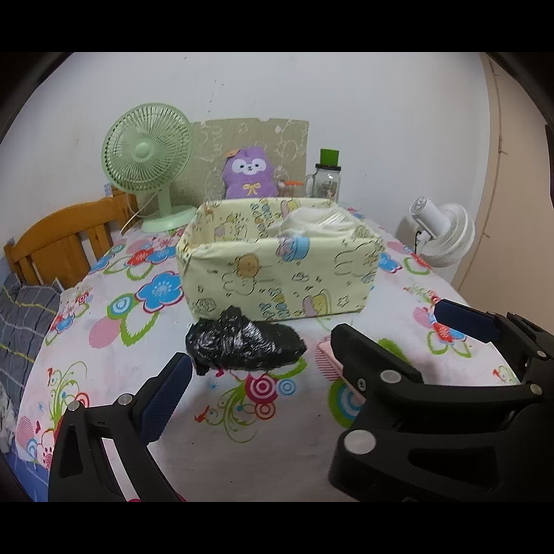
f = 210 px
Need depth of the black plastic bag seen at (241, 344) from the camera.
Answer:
17.4 cm
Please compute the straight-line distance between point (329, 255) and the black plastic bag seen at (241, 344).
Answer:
10.9 cm
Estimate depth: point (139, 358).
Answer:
18.4 cm
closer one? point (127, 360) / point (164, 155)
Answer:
point (127, 360)
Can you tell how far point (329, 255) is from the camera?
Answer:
18.6 cm
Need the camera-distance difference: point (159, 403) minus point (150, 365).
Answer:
-10.9 cm
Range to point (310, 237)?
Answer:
17.8 cm
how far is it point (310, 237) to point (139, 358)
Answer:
21.1 cm
